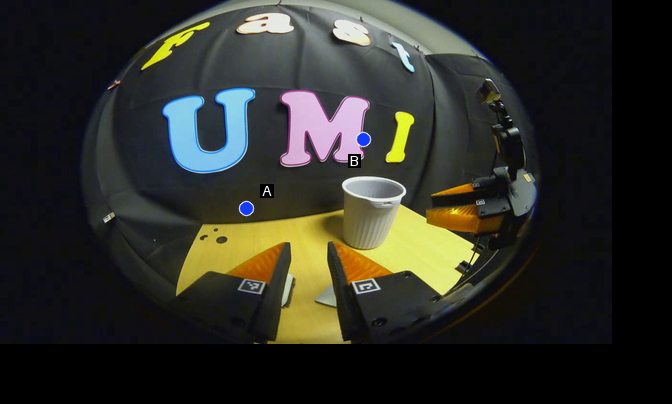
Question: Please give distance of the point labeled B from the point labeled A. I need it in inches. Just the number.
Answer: 20.2

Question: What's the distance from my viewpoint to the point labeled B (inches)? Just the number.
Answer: 20.3

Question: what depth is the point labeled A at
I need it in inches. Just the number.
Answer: 20.5

